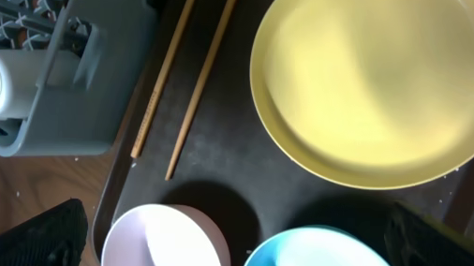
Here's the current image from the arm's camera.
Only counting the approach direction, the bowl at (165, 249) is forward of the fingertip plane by 143mm.
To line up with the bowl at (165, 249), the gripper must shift left.
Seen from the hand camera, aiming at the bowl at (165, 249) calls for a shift down.
